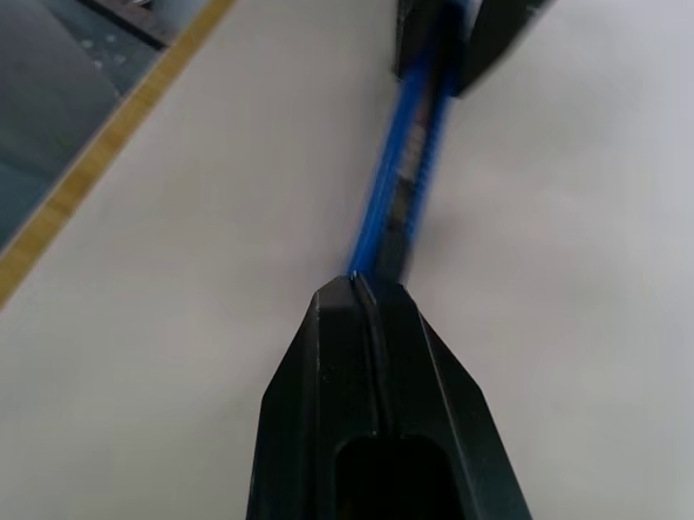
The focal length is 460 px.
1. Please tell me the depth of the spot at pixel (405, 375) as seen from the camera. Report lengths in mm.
63
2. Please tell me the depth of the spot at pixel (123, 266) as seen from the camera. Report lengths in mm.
94
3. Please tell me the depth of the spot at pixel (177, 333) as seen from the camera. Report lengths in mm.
93
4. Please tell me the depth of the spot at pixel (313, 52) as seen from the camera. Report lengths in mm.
111
